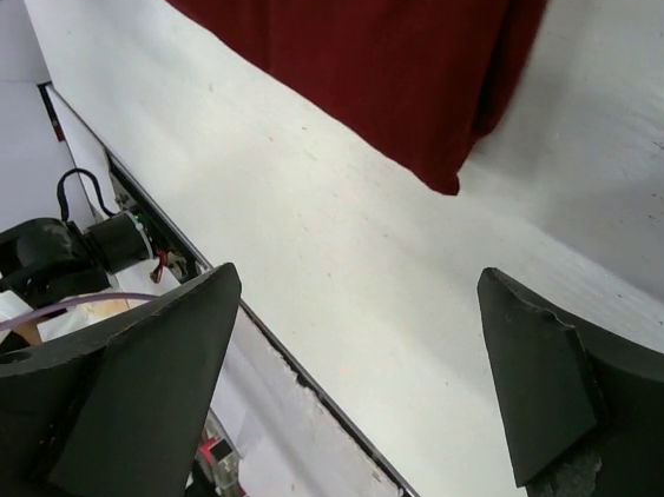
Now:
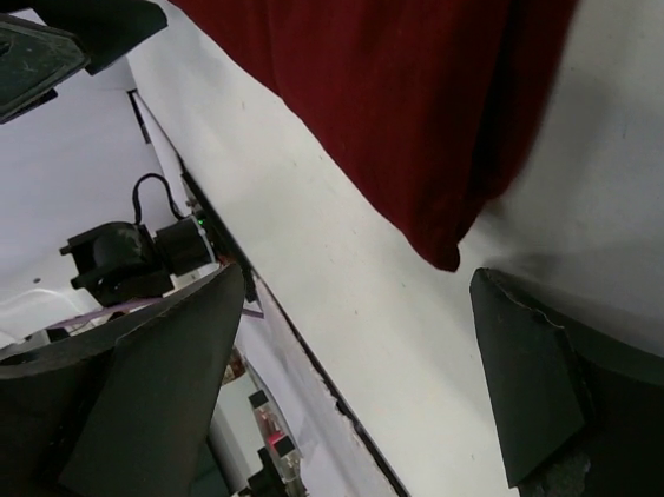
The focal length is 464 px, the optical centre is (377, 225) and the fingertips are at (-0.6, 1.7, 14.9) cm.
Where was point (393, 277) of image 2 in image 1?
[375, 232]
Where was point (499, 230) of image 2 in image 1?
[483, 169]
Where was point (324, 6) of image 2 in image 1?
out of view
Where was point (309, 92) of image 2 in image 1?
[315, 62]
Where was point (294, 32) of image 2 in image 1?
[302, 9]
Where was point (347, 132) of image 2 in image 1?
[364, 88]
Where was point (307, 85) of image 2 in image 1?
[314, 55]
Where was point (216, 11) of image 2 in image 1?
out of view
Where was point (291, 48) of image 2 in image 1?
[299, 24]
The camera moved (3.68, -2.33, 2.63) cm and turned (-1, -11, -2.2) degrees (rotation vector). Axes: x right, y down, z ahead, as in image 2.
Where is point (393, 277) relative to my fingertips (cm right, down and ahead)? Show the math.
Same point in image 1: (375, 232)
Lens distortion: small
With the camera's turn undone = (375, 232) rotated by (1, 11, 2.2) degrees = (465, 226)
Shift in x = 465 − 393 = 72 px
Pixels from centre = 465 − 377 = 88 px
Depth = (focal length × move right − pixels from centre × move ahead) ÷ shift = (464 × 3.68 − 88 × 2.63) ÷ 72 = (1707.52 − 231.44) ÷ 72 = 1476.08 ÷ 72 = 20.5 cm
Right of the camera = (x − centre x) × depth ÷ focal length = (393 − 377) × 20.5 ÷ 464 = 0.7 cm
Down from the camera = (y − centre y) × depth ÷ focal length = (277 − 225) × 20.5 ÷ 464 = 2.3 cm
Offset = (right, down, depth) − fingertips = (0.7, 2.3, 20.5) − (-0.6, 1.7, 14.9) = (1.3, 0.6, 5.6) cm
Between the fingers? no
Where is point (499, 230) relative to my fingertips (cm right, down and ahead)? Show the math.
Same point in image 1: (483, 169)
Lens distortion: small
With the camera's turn undone = (483, 169) rotated by (1, 11, 2.2) degrees = (585, 163)
Shift in x = 585 − 499 = 86 px
Pixels from centre = 585 − 377 = 208 px
Depth = (focal length × move right − pixels from centre × move ahead) ÷ shift = (464 × 3.68 − 208 × 2.63) ÷ 86 = (1707.52 − 547.04) ÷ 86 = 1160.48 ÷ 86 = 13.5 cm
Right of the camera = (x − centre x) × depth ÷ focal length = (499 − 377) × 13.5 ÷ 464 = 3.5 cm
Down from the camera = (y − centre y) × depth ÷ focal length = (230 − 225) × 13.5 ÷ 464 = 0.1 cm
Offset = (right, down, depth) − fingertips = (3.5, 0.1, 13.5) − (-0.6, 1.7, 14.9) = (4.1, -1.6, -1.4) cm
Between the fingers? no
